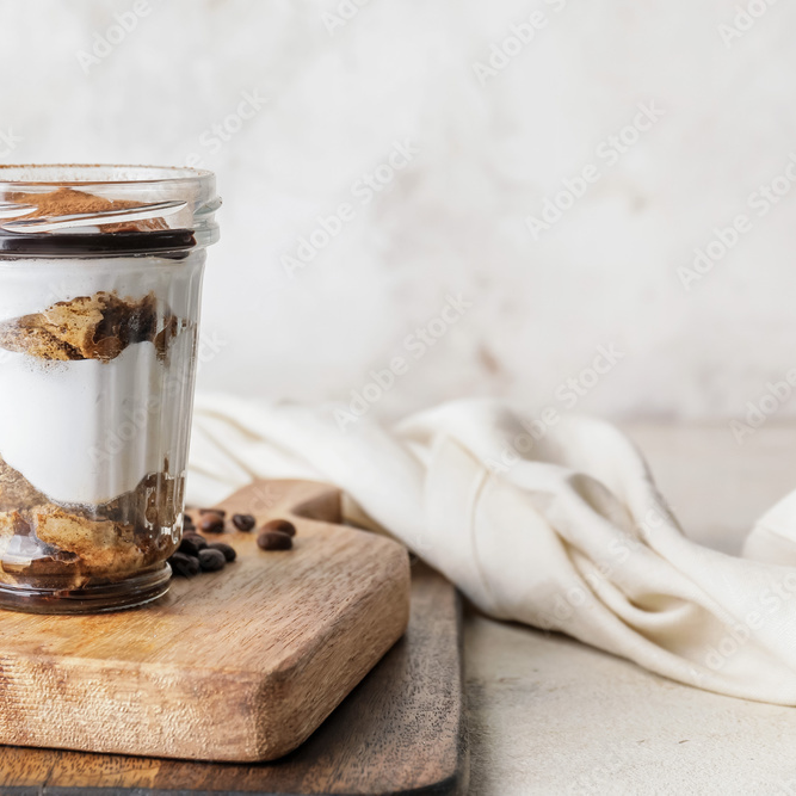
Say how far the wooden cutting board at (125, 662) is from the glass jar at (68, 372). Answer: Roughly 7.6 cm.
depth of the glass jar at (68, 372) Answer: Roughly 45.6 cm.
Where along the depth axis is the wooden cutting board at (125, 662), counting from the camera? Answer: Roughly 43.3 cm.
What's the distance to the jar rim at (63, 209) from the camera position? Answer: Roughly 45.2 cm.
